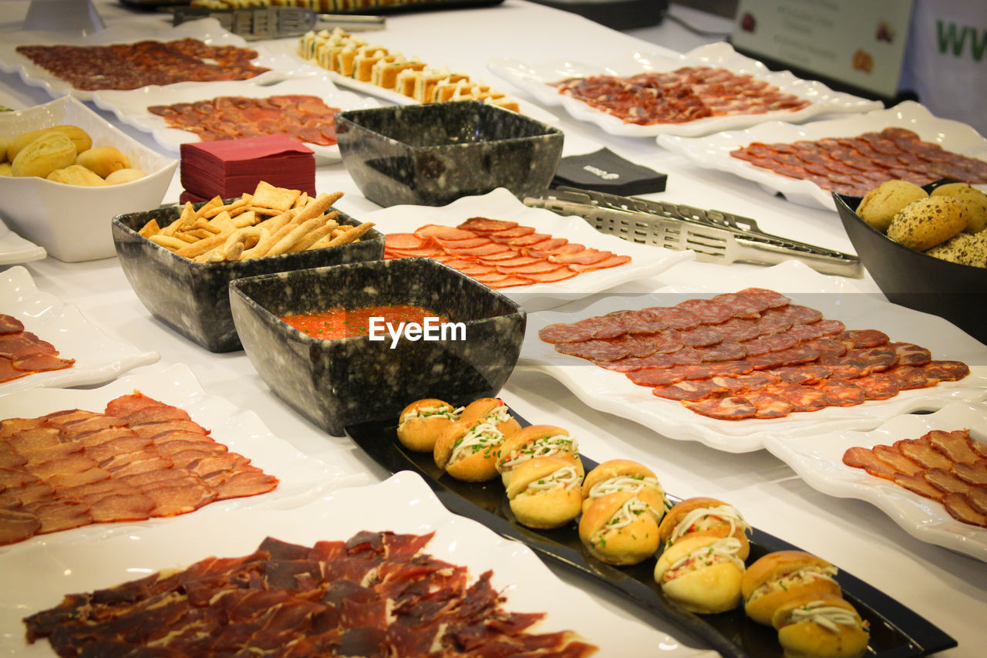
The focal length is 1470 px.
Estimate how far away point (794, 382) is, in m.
1.111
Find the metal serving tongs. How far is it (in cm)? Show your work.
Pixel: (690, 229)
Edge pixels: (524, 200), (862, 268)
Size in pixels = √((862 - 524)² + (268 - 200)²) = 345 px
True size ≈ 31.7 cm
Depth = focal length × true size / size in pixels = 1470 × 31.7 / 345 = 135.1 cm
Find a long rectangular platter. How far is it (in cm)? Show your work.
Pixel: (638, 578)
Edge pixels: (346, 430), (948, 647)
Size in pixels = √((948 - 346)² + (647 - 430)²) = 640 px
True size ≈ 40.0 cm
Depth = focal length × true size / size in pixels = 1470 × 40.0 / 640 = 91.9 cm
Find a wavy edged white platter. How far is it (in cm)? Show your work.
Pixel: (674, 60)
Edge pixels: (487, 66), (881, 105)
Size in pixels = √((881 - 487)² + (105 - 66)²) = 396 px
True size ≈ 51.8 cm
Depth = focal length × true size / size in pixels = 1470 × 51.8 / 396 = 192.3 cm
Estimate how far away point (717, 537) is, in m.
0.916
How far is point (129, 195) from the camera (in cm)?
126.7
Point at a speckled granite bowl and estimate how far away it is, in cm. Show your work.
Pixel: (369, 362)
Edge pixels: (242, 338), (520, 341)
Size in pixels = √((520 - 242)² + (341 - 338)²) = 278 px
True size ≈ 20.0 cm
Depth = focal length × true size / size in pixels = 1470 × 20.0 / 278 = 105.8 cm
